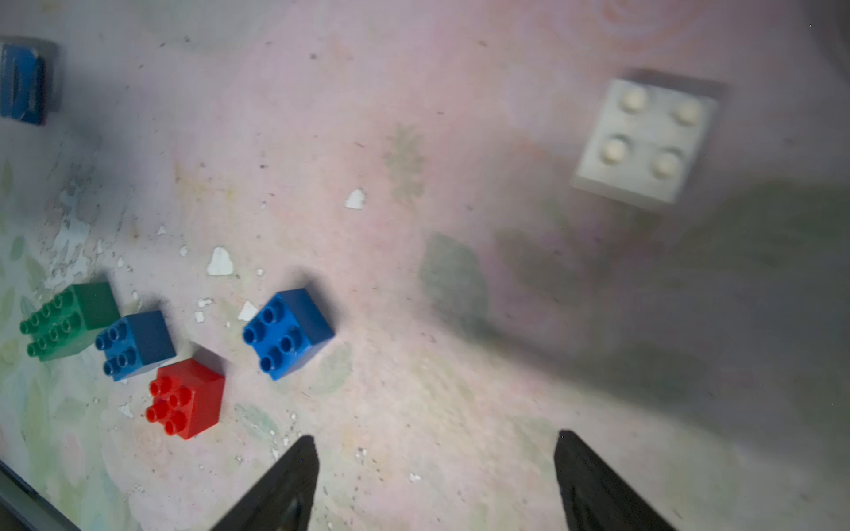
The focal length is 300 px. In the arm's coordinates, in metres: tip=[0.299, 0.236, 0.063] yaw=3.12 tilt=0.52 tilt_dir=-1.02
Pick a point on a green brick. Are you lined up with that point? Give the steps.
Green brick: at (93, 310)
Where the gripper would land: (461, 381)
Gap right in the picture ≈ -0.256 m
Gap up in the picture ≈ 0.021 m
Picture right, in the arm's axes = (cos(yaw), sin(yaw)) = (cos(3.12), sin(3.12)) = (-1.000, 0.022)
Picture up, in the arm's axes = (-sin(yaw), cos(yaw)) = (-0.022, -1.000)
Move = gap right × picture right + gap up × picture up = -0.256 × (-1.000, 0.022) + 0.021 × (-0.022, -1.000) = (0.256, -0.027) m
New position = tip + move = (0.299, 0.236) + (0.256, -0.027) = (0.555, 0.209) m
Length of the move = √(0.256² + (-0.027)²) = 0.257 m
Lined up (within 0.02 m)? 0.257 ≥ 0.02, so no
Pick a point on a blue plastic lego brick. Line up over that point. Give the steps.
Blue plastic lego brick: at (287, 332)
Where the gripper would land: (461, 381)
Gap right in the picture ≈ -0.081 m
Gap up in the picture ≈ 0.021 m
Picture right, in the arm's axes = (cos(yaw), sin(yaw)) = (cos(3.12), sin(3.12)) = (-1.000, 0.022)
Picture up, in the arm's axes = (-sin(yaw), cos(yaw)) = (-0.022, -1.000)
Move = gap right × picture right + gap up × picture up = -0.081 × (-1.000, 0.022) + 0.021 × (-0.022, -1.000) = (0.081, -0.023) m
New position = tip + move = (0.299, 0.236) + (0.081, -0.023) = (0.380, 0.213) m
Length of the move = √(0.081² + (-0.023)²) = 0.084 m
Lined up to begin with (within 0.02 m)? 0.084 ≥ 0.02, so no
